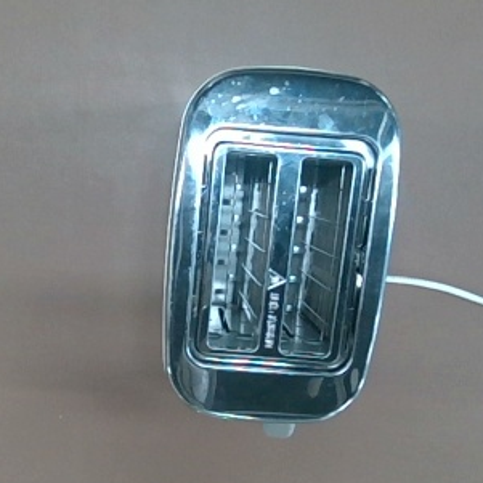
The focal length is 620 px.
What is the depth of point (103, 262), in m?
0.62
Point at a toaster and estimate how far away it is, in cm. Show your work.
Position in the image: (281, 286)
Opposite edges: (258, 419), (298, 68)
Size in pixels = sqrt((298 - 258)**2 + (419 - 68)**2) = 353 px
Real size ~ 24.9 cm
Distance from the camera = focal length * real size / size in pixels = 620 * 24.9 / 353 = 43.7 cm
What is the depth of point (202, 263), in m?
0.44
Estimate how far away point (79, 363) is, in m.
0.64
